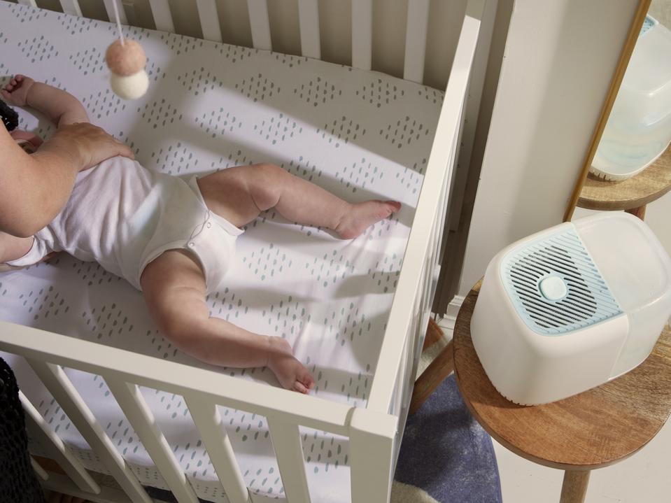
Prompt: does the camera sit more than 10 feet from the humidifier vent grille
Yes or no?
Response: No

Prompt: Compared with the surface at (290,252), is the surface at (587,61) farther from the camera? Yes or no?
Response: No

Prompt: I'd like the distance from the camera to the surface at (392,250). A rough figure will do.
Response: 5 feet

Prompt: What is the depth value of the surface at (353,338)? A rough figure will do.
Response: 5 feet

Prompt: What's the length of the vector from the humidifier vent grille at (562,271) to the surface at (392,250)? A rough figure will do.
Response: 1 foot

